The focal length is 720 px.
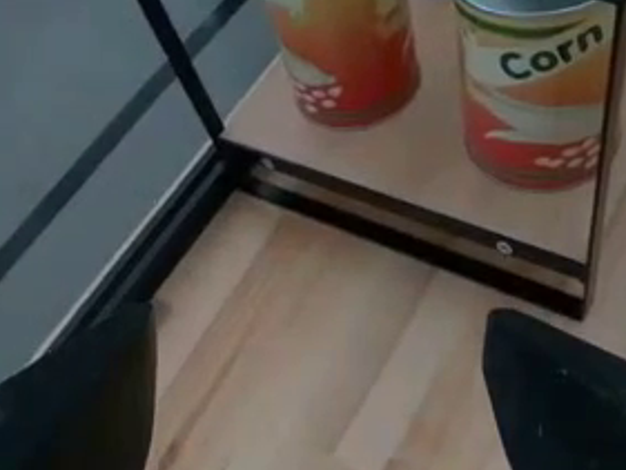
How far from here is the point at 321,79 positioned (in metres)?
0.348

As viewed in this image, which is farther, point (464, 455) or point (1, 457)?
point (464, 455)

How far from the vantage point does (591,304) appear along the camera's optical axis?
330 millimetres

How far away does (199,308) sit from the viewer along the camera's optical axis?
0.384 m

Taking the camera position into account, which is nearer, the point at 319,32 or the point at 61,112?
the point at 319,32

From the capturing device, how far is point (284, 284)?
38.1 centimetres

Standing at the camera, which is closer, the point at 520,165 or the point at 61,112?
the point at 520,165

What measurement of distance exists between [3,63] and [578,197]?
2.137 meters

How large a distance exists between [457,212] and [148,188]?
4.609ft

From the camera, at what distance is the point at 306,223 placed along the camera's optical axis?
400 millimetres

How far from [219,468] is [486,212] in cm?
16.7

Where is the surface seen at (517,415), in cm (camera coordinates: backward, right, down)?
(-9.8, 2.7, 2.4)

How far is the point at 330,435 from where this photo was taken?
1.076 feet

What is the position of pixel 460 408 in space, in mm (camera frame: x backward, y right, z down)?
(-323, 64, 76)

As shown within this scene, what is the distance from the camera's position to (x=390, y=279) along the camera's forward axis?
0.368 metres

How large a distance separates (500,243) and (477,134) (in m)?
0.049

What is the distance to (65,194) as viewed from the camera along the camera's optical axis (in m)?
1.712

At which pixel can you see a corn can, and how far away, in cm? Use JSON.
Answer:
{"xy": [538, 67], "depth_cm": 26.4}
